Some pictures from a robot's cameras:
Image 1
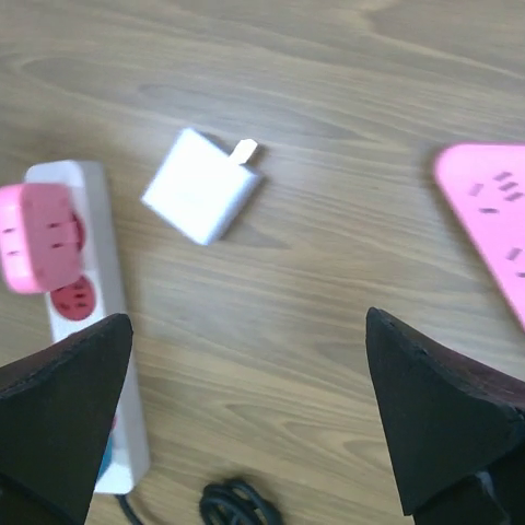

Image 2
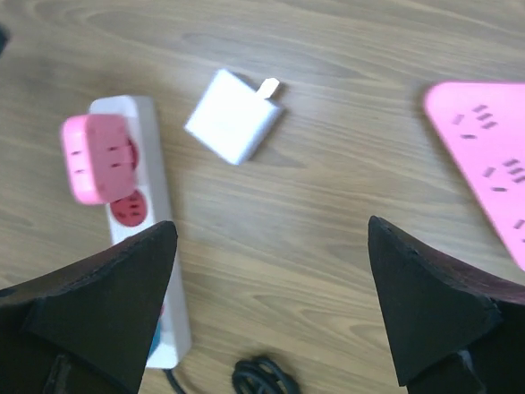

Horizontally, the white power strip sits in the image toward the left.
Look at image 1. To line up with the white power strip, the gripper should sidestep left.
